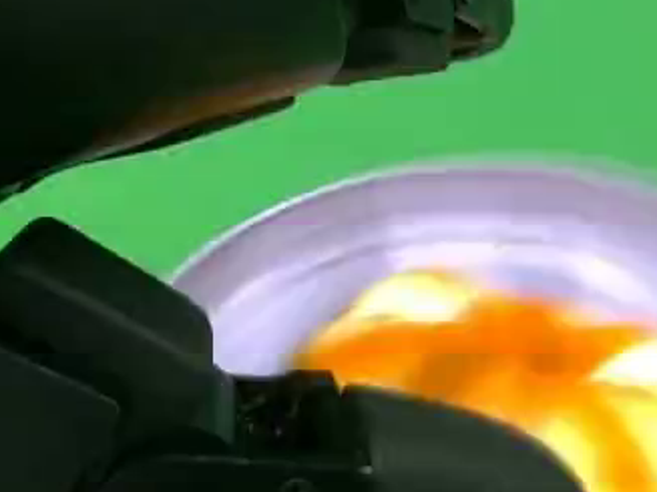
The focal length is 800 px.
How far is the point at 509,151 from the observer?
0.30 metres

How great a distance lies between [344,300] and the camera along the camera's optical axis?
0.25 metres

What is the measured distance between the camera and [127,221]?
306 millimetres

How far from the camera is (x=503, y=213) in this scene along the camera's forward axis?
0.26 meters

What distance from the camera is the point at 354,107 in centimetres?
34.7

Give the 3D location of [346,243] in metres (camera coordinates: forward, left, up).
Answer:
(0.264, -0.006, 0.000)

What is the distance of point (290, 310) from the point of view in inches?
9.83

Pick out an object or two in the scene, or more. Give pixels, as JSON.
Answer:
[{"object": "bread", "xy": [553, 450]}]

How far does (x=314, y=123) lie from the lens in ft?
1.12

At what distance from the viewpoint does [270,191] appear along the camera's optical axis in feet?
1.01

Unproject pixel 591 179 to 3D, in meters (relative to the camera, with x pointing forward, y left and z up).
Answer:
(0.257, -0.086, 0.022)
